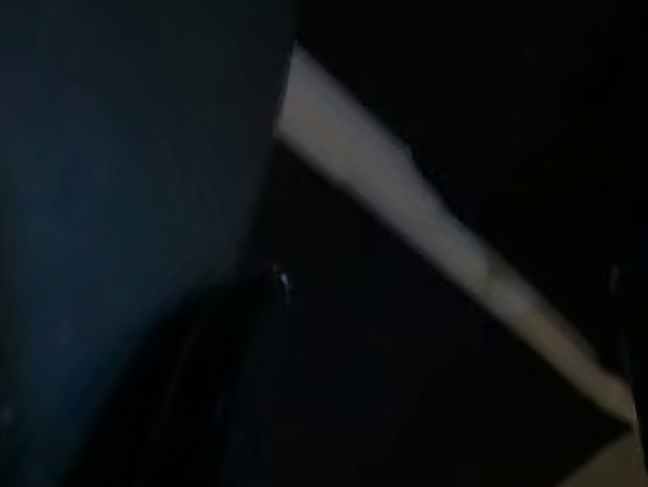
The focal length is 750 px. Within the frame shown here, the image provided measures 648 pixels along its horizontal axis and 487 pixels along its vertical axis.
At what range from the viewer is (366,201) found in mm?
689

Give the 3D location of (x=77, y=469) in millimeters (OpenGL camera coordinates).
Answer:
(-25, -23, -80)

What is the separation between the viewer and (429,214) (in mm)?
697

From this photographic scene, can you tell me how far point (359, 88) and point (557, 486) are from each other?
1.730 ft

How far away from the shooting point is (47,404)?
0.086m

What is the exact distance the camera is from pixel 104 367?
0.086 meters

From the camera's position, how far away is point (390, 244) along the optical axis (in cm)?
71.6

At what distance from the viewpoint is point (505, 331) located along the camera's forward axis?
76.8 centimetres

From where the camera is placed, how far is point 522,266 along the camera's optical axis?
0.727m

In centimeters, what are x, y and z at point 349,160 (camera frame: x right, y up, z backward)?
(2.4, 7.4, -66.9)

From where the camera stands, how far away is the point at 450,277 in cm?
73.3

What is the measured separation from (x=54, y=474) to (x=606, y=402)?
82.5cm

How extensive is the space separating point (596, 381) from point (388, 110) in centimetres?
39.1

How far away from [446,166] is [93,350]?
60.7cm

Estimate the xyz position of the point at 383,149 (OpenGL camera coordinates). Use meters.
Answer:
(0.054, 0.084, -0.667)

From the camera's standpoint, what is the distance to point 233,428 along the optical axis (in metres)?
0.079
